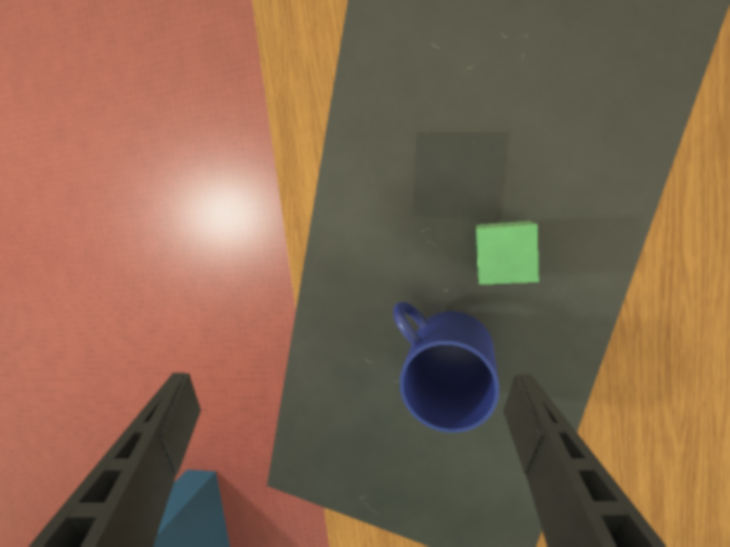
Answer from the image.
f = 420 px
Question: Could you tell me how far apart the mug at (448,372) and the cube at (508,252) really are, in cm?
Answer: 14.9 cm.

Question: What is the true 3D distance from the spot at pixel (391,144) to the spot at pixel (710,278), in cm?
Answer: 31.1 cm.

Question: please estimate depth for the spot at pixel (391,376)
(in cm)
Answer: 45.9 cm.

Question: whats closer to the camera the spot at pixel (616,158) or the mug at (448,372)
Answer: The spot at pixel (616,158).

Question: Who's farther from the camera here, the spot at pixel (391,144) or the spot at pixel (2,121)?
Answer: The spot at pixel (2,121).

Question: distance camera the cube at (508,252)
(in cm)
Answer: 35.9 cm.

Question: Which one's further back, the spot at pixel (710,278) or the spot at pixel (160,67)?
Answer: The spot at pixel (160,67).

